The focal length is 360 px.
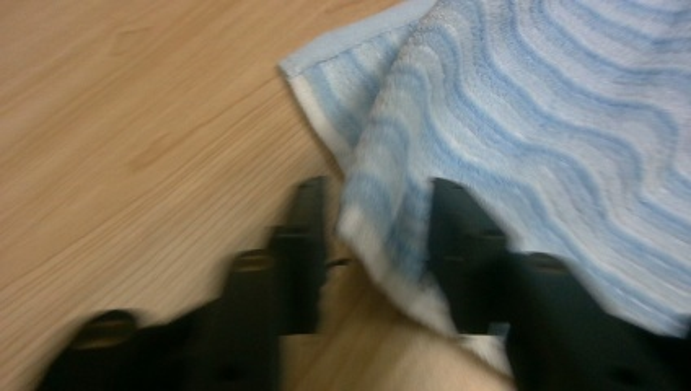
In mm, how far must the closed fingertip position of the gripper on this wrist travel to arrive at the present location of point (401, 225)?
12

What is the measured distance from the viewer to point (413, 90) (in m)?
0.13

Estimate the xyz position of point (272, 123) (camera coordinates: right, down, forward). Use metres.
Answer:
(-0.032, -0.032, 0.154)

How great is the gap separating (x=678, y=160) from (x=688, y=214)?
0.078ft

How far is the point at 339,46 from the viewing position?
16.9 cm

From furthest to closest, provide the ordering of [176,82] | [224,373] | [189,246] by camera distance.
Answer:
[176,82] > [189,246] > [224,373]

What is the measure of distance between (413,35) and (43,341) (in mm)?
181

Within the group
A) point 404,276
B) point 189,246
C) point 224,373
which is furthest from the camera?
point 189,246

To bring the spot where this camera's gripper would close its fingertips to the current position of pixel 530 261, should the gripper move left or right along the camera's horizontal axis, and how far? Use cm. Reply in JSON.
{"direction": "right", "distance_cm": 2.7}

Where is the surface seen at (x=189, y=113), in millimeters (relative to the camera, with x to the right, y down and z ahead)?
(-69, -36, 155)

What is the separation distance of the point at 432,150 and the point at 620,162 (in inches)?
3.36

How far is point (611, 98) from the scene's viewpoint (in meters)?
0.16

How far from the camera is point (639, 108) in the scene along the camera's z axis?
0.16 metres

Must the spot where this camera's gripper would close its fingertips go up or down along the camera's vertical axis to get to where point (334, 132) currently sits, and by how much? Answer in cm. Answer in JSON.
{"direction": "up", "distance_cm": 2.9}

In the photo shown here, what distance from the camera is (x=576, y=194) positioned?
14.3cm

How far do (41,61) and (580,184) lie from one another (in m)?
0.25

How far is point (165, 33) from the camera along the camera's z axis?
6.73 inches

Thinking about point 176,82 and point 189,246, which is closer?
point 189,246

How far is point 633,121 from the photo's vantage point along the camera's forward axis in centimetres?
15.6

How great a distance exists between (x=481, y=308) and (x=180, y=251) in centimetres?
10.9

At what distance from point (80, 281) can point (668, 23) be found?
288mm

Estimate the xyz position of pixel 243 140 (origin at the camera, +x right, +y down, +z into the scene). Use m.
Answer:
(-0.044, -0.023, 0.151)

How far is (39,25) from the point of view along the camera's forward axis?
17.1cm

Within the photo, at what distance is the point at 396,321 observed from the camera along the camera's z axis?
126mm

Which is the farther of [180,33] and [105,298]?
[180,33]

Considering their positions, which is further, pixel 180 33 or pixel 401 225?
pixel 180 33

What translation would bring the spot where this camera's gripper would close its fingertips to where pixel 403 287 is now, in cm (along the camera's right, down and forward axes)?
(0.8, 2.7, 0.1)
